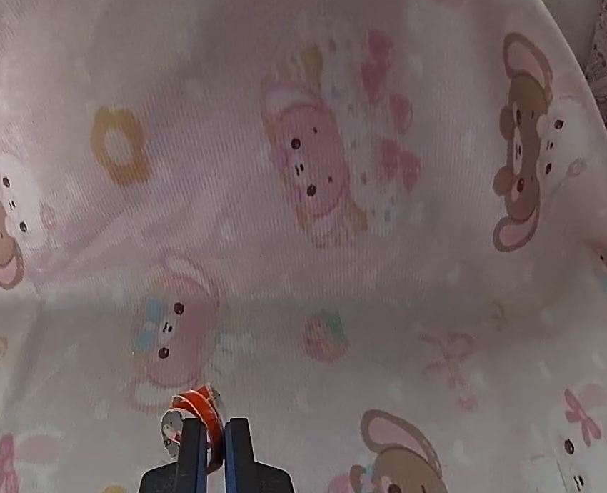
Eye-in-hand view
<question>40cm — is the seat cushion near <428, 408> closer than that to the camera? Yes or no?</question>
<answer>Yes.</answer>
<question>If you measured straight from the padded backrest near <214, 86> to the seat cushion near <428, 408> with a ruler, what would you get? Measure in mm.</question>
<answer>About 157mm, straight-line.</answer>
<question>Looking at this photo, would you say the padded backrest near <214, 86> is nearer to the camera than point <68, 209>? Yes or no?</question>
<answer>Yes.</answer>
